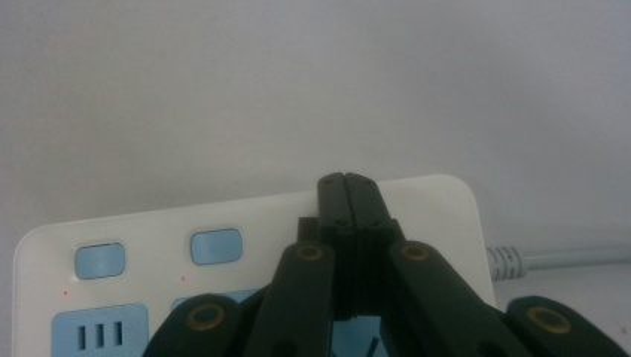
Quick one: depth of pixel (261, 91), in inches? A rough figure will do. Tell me briefly. -> Depth: 6 in.
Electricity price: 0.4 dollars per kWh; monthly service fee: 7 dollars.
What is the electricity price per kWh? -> 0.4 dollars per kWh
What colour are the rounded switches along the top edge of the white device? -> They are light blue.
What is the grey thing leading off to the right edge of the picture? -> Cable
When you look at this photo, can you tell me which of the two, the power strip at (246, 229) or pixel (590, 339), is positioned farther away from the camera that took it? Tell me briefly. -> The power strip at (246, 229) is deeper.
How far off is pixel (600, 140) from whoever took this picture, in inches? A rough figure will do. Tell me briefly. -> Maybe 6 in.
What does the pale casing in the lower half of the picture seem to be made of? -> Plastic
